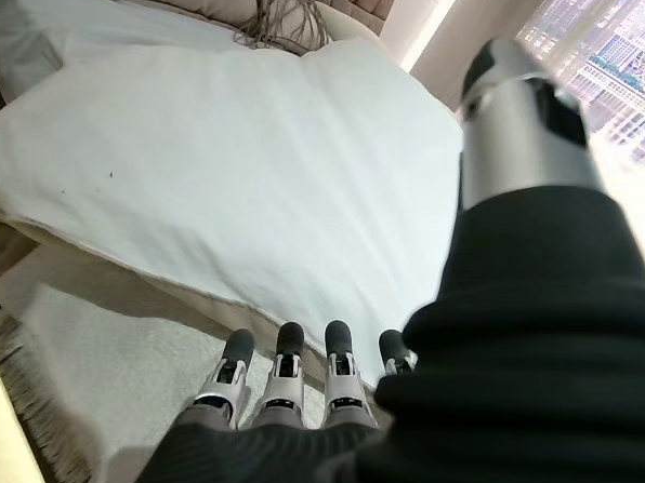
Input: Distance of pixel 592,17 from the lens?
A: 132 centimetres
B: 201 centimetres
C: 307 centimetres
Output: B
Input: Distance of pixel 167,148 from the lens?
A: 104 centimetres
B: 60 centimetres
C: 180 centimetres
D: 34 centimetres
Output: D
Input: Distance of pixel 15,165 from the lens?
A: 140 centimetres
B: 49 centimetres
C: 83 centimetres
D: 29 centimetres
Output: D
Input: Distance of pixel 109,117 from the lens?
A: 35 centimetres
B: 9 centimetres
C: 18 centimetres
Output: A
Input: Distance of pixel 171,138 from the lens?
A: 16 centimetres
B: 78 centimetres
C: 36 centimetres
D: 7 centimetres
Output: C
